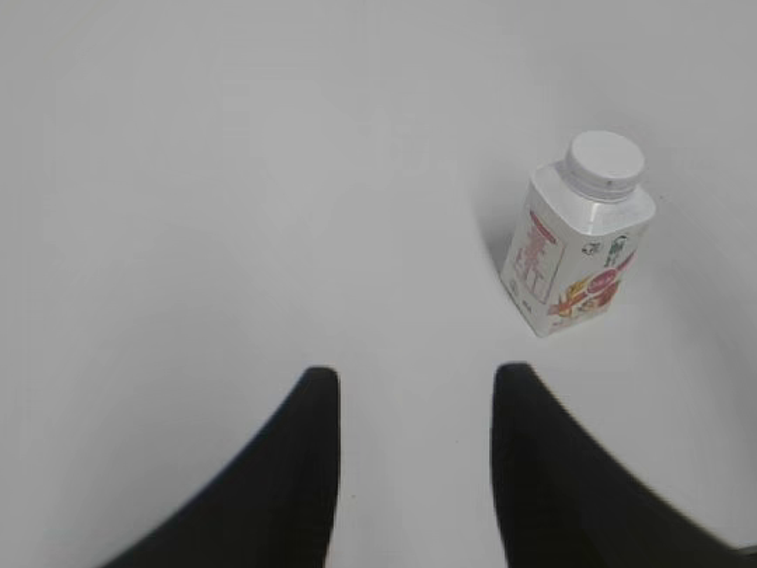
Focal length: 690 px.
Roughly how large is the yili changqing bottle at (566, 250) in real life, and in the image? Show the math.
Real span ≈ 12.6 cm
Edge pixels: (530, 326), (621, 136)
Span in pixels = √((621 − 530)² + (326 − 136)²) = 211 px
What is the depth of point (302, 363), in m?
0.396
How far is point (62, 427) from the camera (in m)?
0.364
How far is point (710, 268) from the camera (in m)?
0.456
